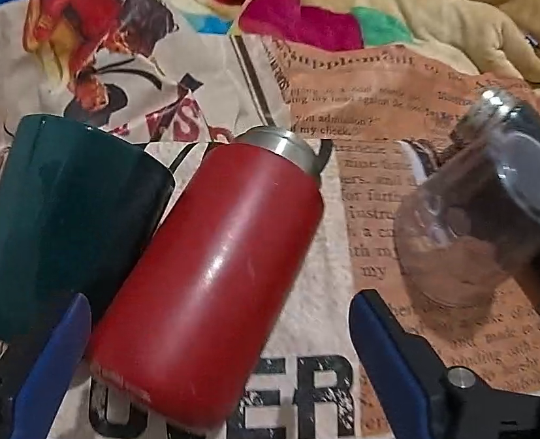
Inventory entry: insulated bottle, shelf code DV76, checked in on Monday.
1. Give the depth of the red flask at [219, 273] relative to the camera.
roughly 13.9 centimeters
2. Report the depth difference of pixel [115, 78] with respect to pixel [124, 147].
roughly 16.7 centimeters
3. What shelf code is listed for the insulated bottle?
DV76
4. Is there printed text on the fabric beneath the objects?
Yes, the fabric has printed words and letters on it.
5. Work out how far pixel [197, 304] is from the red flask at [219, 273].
roughly 1.4 centimeters
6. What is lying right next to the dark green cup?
The red flask
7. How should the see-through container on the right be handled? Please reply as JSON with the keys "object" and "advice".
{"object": "clear container", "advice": "Grip it gently around the sides and avoid squeezing hard, in case it is breakable."}
